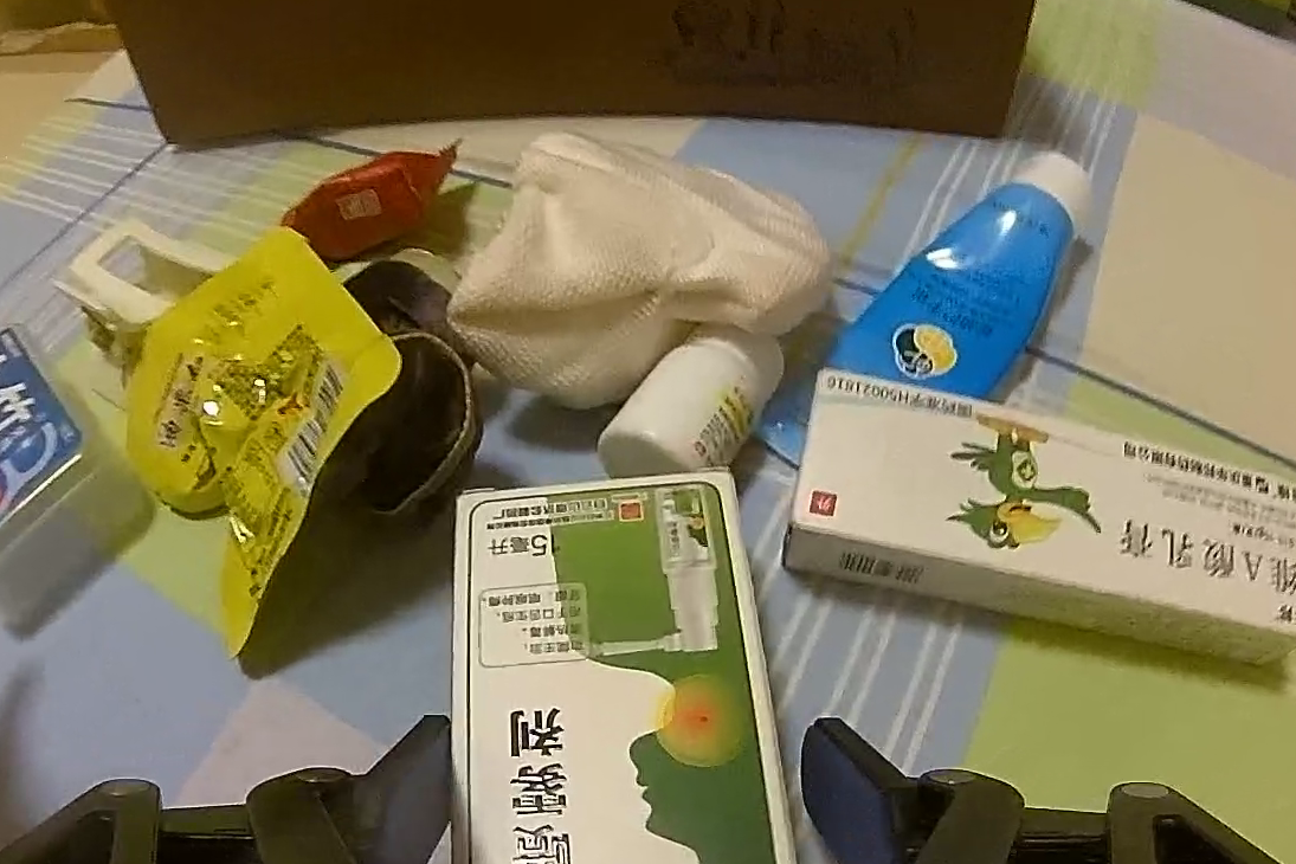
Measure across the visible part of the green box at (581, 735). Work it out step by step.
Real size ≈ 4.9 cm
Opposite edges: (453, 744), (773, 724)
Size in the image = sqrt((773 - 453)^2 + (744 - 724)^2) = 321 px
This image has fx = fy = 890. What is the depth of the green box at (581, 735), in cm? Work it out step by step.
Depth = focal length * real size / size in the image = 890 * 4.9 / 321 = 13.6 cm
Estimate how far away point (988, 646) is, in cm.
18.8
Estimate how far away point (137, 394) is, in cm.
22.0
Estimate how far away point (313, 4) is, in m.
0.26
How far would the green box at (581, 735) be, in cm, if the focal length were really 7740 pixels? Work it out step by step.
Depth = focal length * real size / size in the image = 7740 * 4.9 / 321 = 118.1 cm
